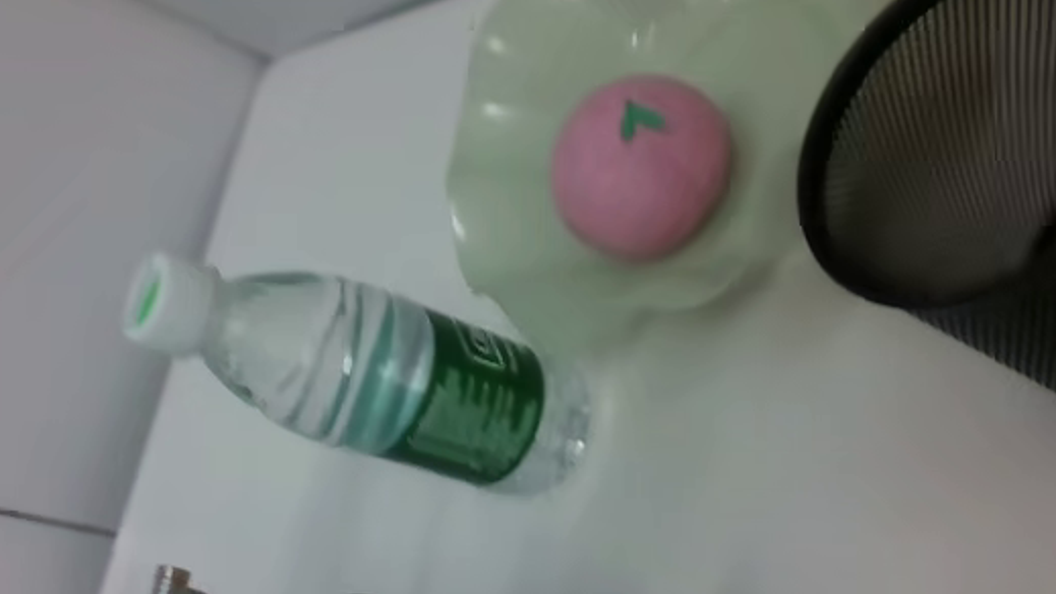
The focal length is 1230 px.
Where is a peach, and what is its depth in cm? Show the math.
Pixel: (641, 167)
Endpoints: (586, 242), (693, 89)
Apparent size = √((693 − 586)² + (242 − 89)²) = 187 px
True size ≈ 6.5 cm
Depth = focal length × true size / apparent size = 1230 × 6.5 / 187 = 42.8 cm
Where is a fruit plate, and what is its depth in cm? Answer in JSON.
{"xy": [719, 23], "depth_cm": 48.5}
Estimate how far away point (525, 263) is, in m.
0.474
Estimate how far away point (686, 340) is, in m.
0.453
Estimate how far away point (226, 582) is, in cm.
68.6
